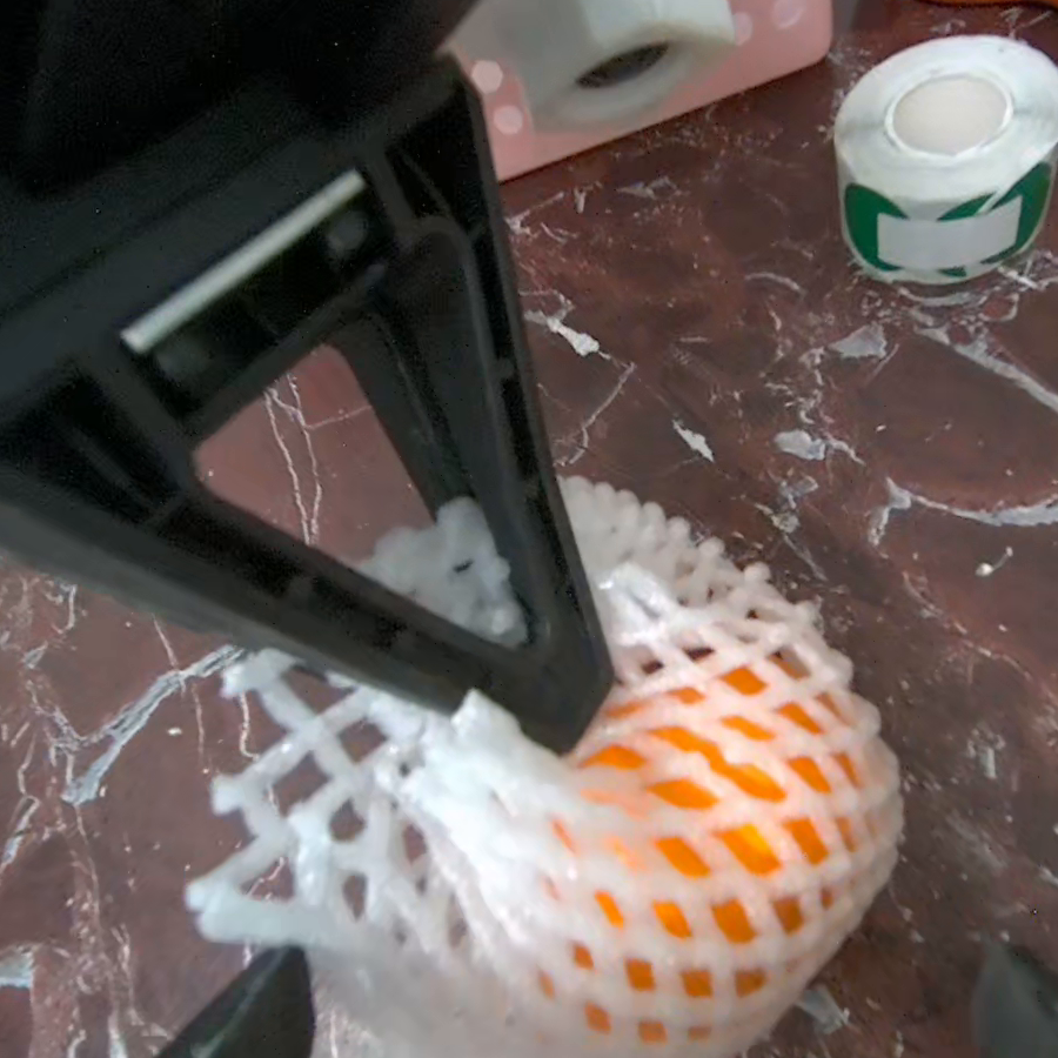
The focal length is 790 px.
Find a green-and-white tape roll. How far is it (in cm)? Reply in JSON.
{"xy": [950, 122], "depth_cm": 19.6}
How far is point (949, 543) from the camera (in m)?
0.178
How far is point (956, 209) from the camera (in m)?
0.187
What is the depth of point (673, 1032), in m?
0.107
